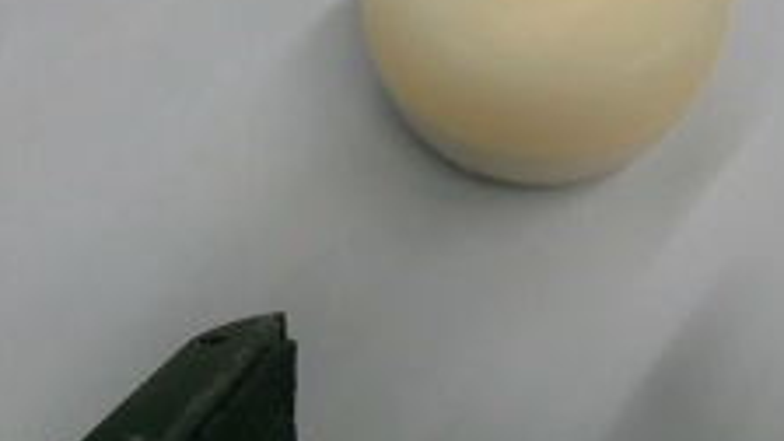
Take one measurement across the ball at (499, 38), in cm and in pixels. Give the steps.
Actual size ~ 6.4 cm
Endpoints: (365, 38), (722, 38)
Size in the image = 722 - 365 = 357 px
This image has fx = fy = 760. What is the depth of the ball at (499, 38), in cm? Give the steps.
Distance from the camera = focal length * actual size / size in the image = 760 * 6.4 / 357 = 13.6 cm
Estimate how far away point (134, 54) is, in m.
0.162
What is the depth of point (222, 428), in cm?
7.4
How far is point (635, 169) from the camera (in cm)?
15.9
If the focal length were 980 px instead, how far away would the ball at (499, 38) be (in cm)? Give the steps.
Distance from the camera = focal length * actual size / size in the image = 980 * 6.4 / 357 = 17.6 cm
